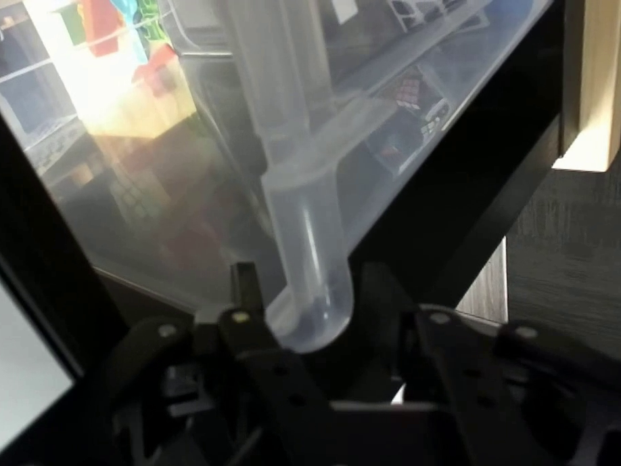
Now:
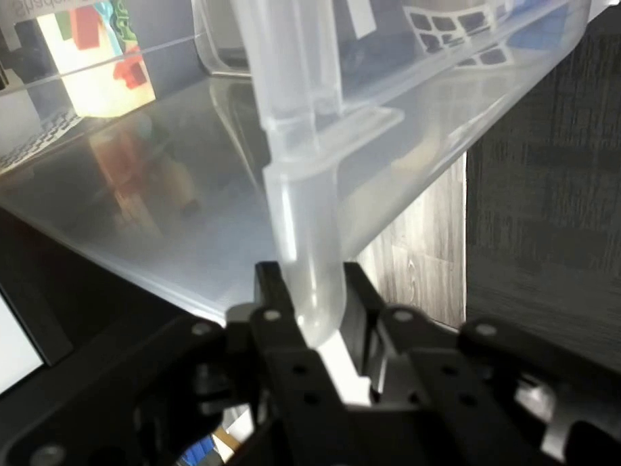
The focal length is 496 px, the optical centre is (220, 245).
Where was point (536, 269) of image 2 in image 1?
[587, 254]
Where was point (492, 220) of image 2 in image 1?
[535, 206]
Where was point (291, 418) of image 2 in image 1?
on the gripper
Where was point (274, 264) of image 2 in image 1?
moved
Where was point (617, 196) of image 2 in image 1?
out of view
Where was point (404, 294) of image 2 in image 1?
hidden
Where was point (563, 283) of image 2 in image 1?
[619, 267]
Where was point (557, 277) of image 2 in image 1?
[611, 261]
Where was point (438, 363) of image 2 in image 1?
on the gripper
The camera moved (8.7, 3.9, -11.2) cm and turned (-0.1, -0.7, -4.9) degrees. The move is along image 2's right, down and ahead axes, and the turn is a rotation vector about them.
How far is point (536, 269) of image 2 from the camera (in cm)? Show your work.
Same point in image 1: (587, 254)
Lens distortion: small
Without the rotation = (587, 254) rotated by (0.1, 0.7, 4.9) degrees = (594, 285)
Parallax in x = 594 − 536 = 58 px
Pixels from centre = 594 − 220 = 374 px
Depth = (focal length × move right − pixels from centre × move ahead) ÷ parallax = (496 × 8.7 − 374 × (-11.2)) ÷ 58 = (4315.2 − (-4188.8)) ÷ 58 = 8504 ÷ 58 = 146.6 cm
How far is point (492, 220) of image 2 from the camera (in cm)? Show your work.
Same point in image 1: (535, 206)
Lens distortion: small
Without the rotation = (535, 206) rotated by (0.1, 0.7, 4.9) degrees = (546, 232)
Parallax in x = 546 − 492 = 54 px
Pixels from centre = 546 − 220 = 326 px
Depth = (focal length × move right − pixels from centre × move ahead) ÷ parallax = (496 × 8.7 − 326 × (-11.2)) ÷ 54 = (4315.2 − (-3651.2)) ÷ 54 = 7966.4 ÷ 54 = 147.5 cm
